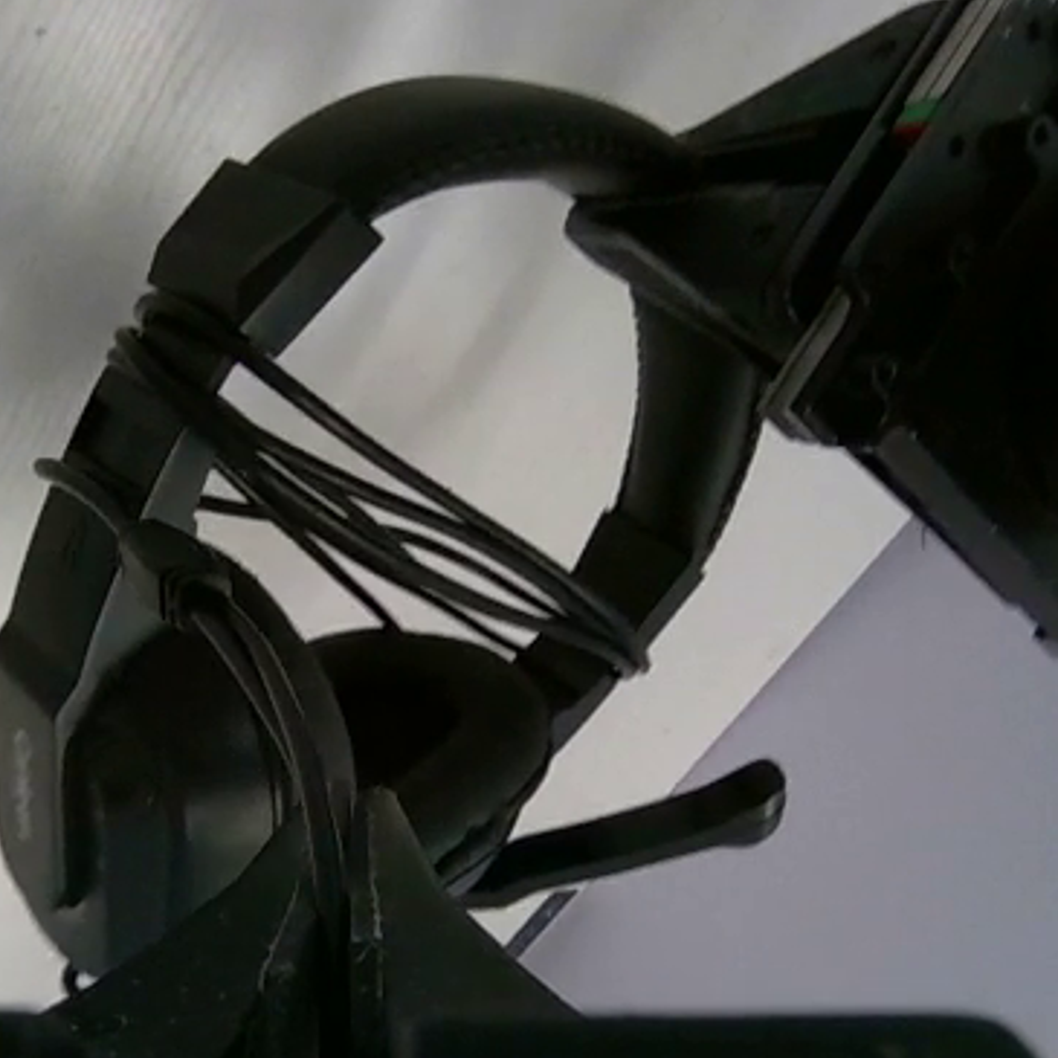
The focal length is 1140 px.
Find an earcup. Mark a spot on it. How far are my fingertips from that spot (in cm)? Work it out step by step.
Where the fingertips would meet: pixel (349, 787), depth: about 14.9 cm
Earcup: pixel (444, 723), depth: about 23.5 cm
Ahead = object depth - fingertip depth = 23.5 - 14.9 = 8.6 cm
Right of the fingertips: about 1.6 cm
Down from the fingertips: about -0.4 cm
Straight-line distance = sqrt(ahead^2 + right^2 + down^2) = sqrt(8.6^2 + 1.6^2 + (-0.4)^2) = 8.8 cm
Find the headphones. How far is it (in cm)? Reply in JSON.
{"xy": [143, 766], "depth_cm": 18.9}
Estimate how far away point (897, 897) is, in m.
0.650
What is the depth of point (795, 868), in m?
0.691
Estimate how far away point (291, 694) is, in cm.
14.4
